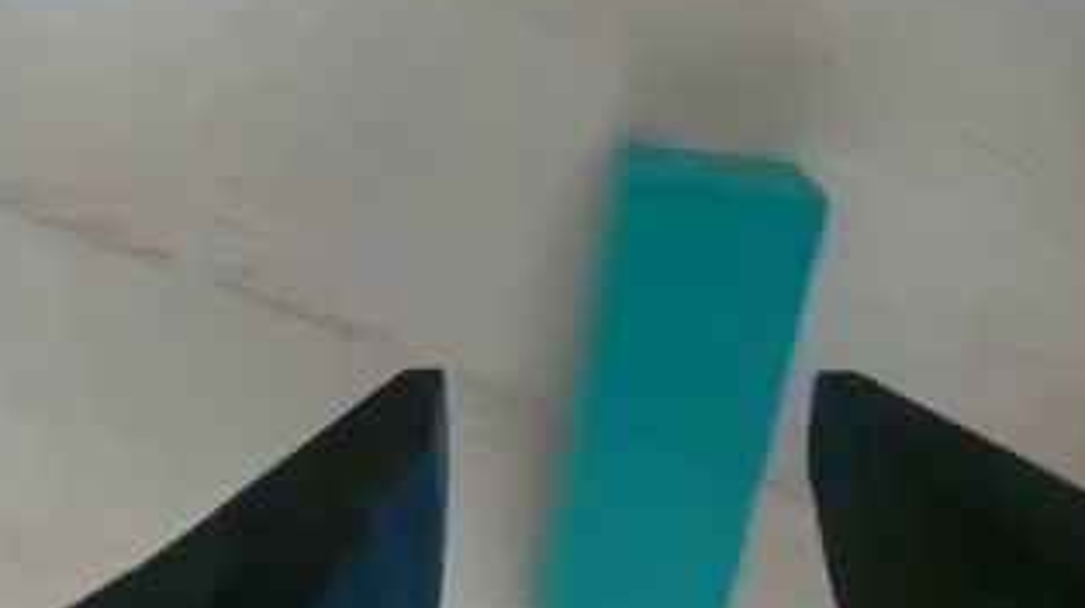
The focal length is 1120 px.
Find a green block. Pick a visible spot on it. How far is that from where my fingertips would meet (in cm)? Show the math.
Where the fingertips would meet: pixel (626, 427), depth ≈ 10.9 cm
Green block: pixel (713, 226), depth ≈ 13.7 cm
Forward = object depth − fingertip depth = 13.7 − 10.9 = 2.8 cm
Right of the fingertips ≈ 1.3 cm
Down from the fingertips ≈ -2.0 cm
Distance = √(forward² + right² + down²) = √(2.8² + 1.3² + (-2.0)²) = 3.7 cm
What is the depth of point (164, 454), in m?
0.16
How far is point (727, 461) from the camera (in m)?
0.15
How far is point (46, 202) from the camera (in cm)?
14.7
